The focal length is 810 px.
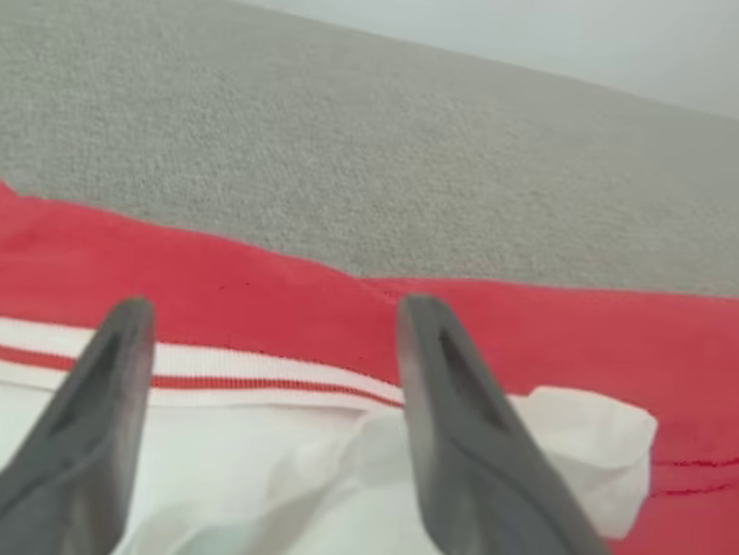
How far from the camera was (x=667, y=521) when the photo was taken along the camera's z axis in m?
0.234

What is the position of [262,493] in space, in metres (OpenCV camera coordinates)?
(-0.024, 0.048, 0.176)

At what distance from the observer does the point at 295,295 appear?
227 millimetres

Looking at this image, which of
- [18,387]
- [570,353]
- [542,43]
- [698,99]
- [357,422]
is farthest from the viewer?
[698,99]

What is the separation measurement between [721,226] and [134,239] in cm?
30.6

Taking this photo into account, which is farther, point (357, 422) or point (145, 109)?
point (145, 109)

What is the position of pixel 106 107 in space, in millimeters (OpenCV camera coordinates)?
(-91, -59, 270)

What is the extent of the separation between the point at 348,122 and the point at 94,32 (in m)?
0.108

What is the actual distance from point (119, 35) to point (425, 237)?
15.0cm

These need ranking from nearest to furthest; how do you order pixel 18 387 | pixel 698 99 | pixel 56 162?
pixel 18 387 < pixel 56 162 < pixel 698 99

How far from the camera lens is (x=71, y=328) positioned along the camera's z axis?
185 mm

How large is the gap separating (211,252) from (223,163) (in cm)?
5.8

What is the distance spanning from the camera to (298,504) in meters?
0.178

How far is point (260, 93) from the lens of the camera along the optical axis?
32.5 centimetres

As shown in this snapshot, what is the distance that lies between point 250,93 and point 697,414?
0.198 m

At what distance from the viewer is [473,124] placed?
391 millimetres

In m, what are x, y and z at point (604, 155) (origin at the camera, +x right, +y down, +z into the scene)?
(0.117, -0.061, 0.426)

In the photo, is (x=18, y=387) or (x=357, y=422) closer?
(x=18, y=387)

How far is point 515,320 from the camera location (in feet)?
0.881

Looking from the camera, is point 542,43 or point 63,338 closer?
point 63,338

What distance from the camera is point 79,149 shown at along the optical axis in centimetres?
24.6

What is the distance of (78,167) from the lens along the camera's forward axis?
0.780 ft

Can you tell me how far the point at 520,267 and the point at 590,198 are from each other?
9.0 centimetres
